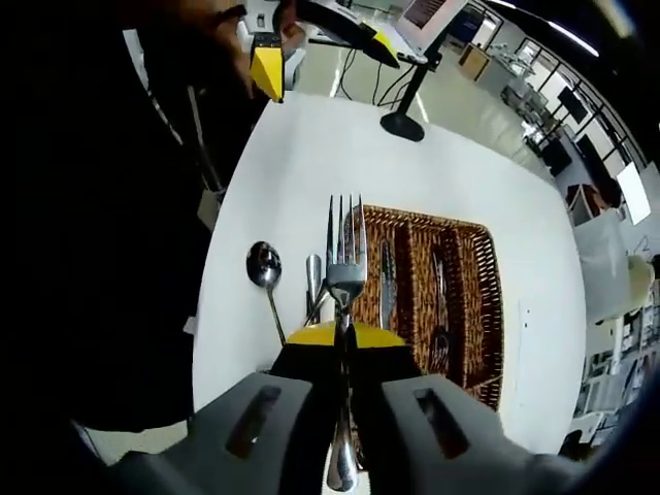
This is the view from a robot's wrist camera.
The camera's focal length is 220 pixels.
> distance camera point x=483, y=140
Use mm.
In camera coordinates, point x=483, y=140 has a depth of 2074 mm.
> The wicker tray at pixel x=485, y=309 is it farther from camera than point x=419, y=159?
no
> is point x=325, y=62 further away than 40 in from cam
yes
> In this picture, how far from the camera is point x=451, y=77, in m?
Looking through the camera, point x=451, y=77 is about 2.808 m away.
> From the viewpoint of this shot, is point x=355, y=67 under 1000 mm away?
no
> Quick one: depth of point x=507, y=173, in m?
The depth of point x=507, y=173 is 0.488 m.
